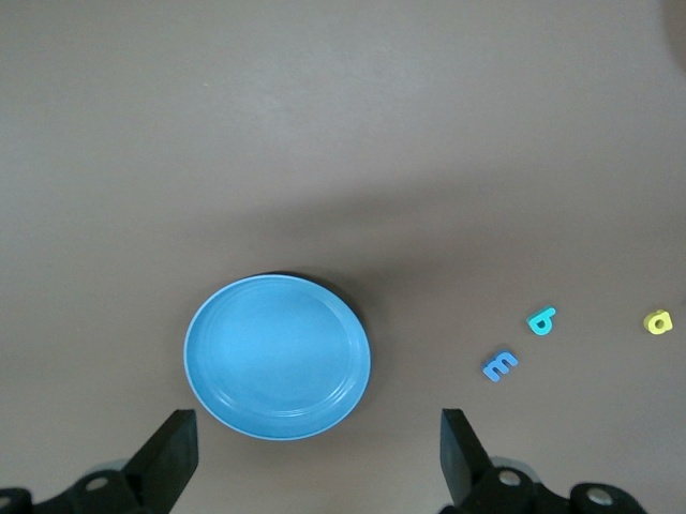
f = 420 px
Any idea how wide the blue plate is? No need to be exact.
About 20 centimeters.

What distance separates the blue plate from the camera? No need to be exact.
It's about 46 centimeters away.

